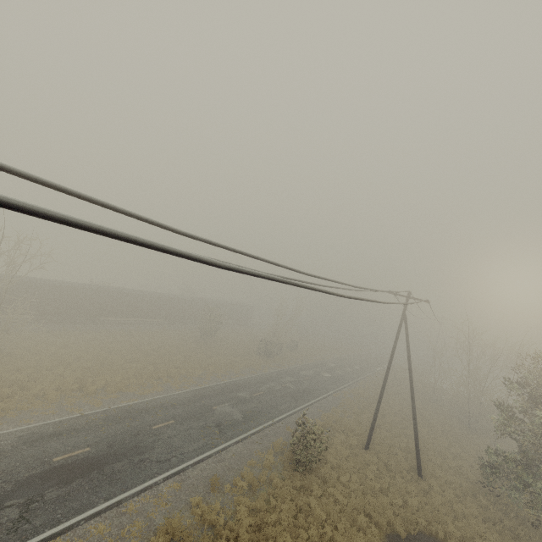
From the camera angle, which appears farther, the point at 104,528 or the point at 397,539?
the point at 397,539

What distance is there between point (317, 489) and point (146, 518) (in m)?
8.99

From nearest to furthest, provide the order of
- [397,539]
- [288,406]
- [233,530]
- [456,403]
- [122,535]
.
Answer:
[122,535], [233,530], [397,539], [288,406], [456,403]

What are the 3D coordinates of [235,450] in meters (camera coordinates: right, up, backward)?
(-2.18, -11.10, -16.80)

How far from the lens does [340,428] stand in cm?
2255

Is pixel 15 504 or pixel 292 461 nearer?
pixel 15 504

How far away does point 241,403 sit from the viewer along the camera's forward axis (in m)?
22.8

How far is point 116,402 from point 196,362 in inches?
464

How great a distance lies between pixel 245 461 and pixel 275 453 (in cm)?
239

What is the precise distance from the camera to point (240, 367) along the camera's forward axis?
32656mm

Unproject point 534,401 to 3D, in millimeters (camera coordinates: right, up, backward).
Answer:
(14997, -7438, -15406)

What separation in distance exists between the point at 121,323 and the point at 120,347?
1022cm

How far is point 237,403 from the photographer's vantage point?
22578mm

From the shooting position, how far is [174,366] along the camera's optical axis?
28.2 metres

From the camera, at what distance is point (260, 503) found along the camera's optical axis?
42.5 ft

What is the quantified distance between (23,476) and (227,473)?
8999 millimetres

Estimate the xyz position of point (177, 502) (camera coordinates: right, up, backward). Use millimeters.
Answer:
(-4200, -10396, -12164)

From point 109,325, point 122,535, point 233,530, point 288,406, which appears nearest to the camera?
point 122,535

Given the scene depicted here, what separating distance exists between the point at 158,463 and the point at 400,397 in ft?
100

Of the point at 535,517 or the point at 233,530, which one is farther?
the point at 535,517
